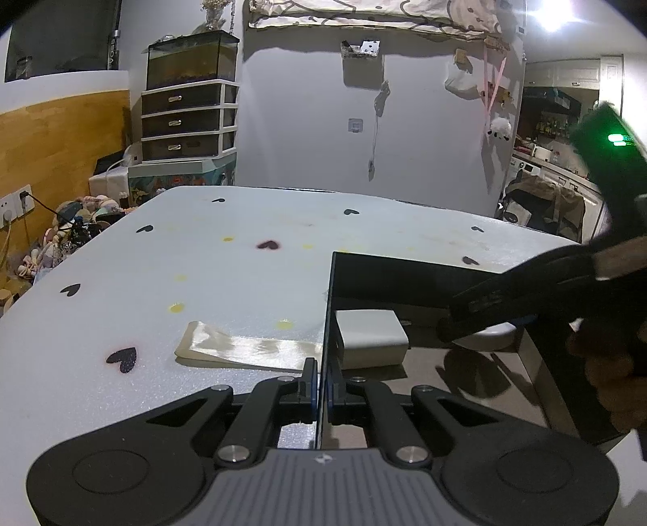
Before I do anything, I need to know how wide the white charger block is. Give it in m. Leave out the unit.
0.052

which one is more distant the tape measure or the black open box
black open box

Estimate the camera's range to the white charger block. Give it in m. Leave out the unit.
0.212

